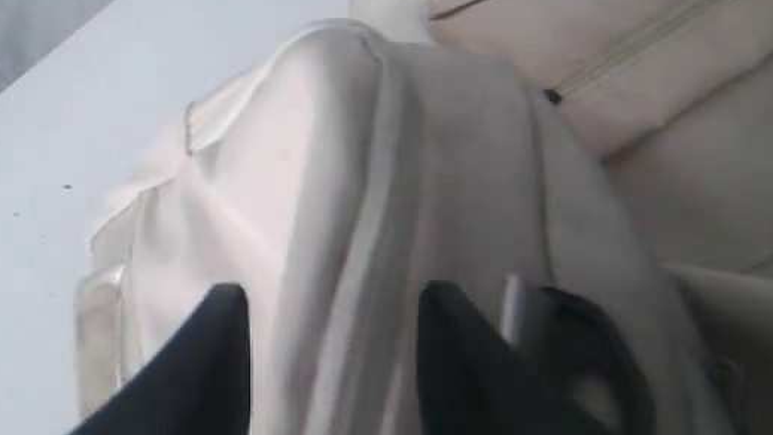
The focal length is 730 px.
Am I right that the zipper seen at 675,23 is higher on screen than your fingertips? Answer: yes
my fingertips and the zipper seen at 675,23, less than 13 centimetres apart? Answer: no
